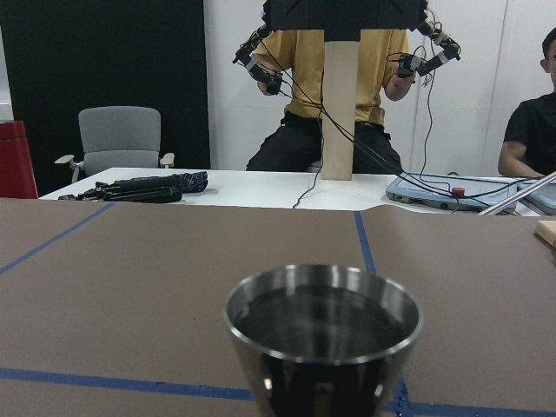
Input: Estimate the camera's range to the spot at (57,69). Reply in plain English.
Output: Somewhere near 2.25 metres.
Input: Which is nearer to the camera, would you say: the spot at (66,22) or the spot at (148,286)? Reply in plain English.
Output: the spot at (148,286)
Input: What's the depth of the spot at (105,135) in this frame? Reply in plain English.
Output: Maybe 2.26 metres.
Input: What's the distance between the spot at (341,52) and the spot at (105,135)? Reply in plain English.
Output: approx 1.61 metres
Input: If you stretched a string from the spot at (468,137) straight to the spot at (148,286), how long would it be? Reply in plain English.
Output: About 2.42 metres apart.
